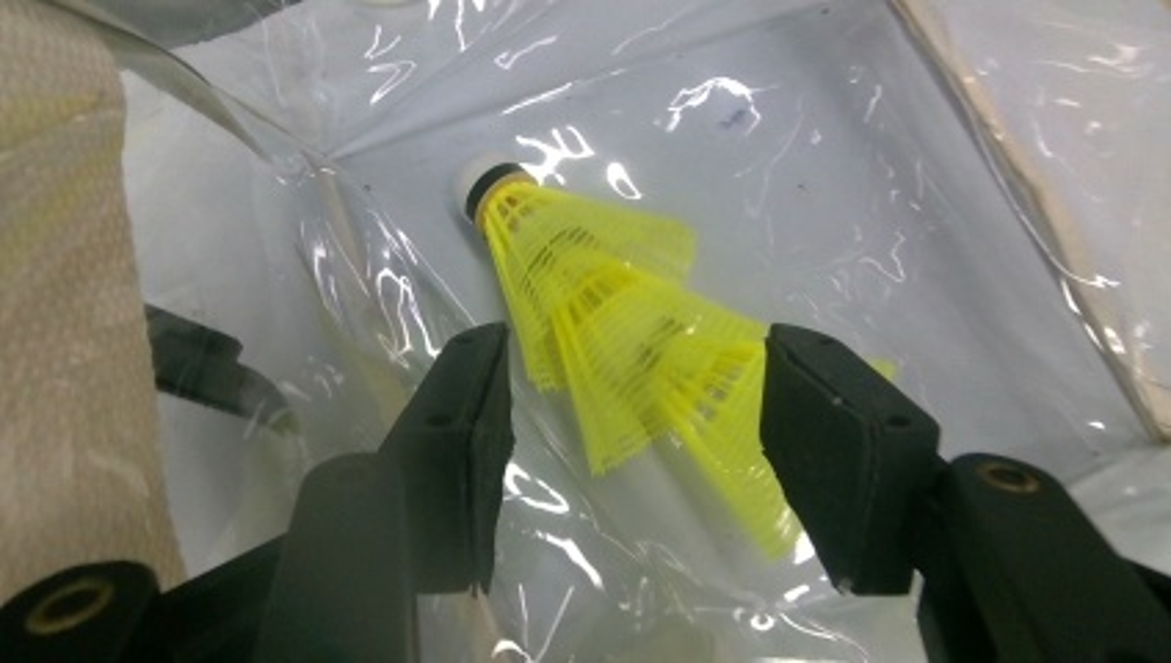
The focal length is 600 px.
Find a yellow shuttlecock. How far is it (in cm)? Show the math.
Pixel: (622, 332)
Edge pixels: (532, 180), (781, 554)
Apparent size = √((781 - 532)² + (554 - 180)²) = 449 px
Real size ≈ 14.8 cm
Distance = focal length × real size / apparent size = 600 × 14.8 / 449 = 19.8 cm
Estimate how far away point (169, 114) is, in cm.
23.1
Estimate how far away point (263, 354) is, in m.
0.21
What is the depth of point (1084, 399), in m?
0.21
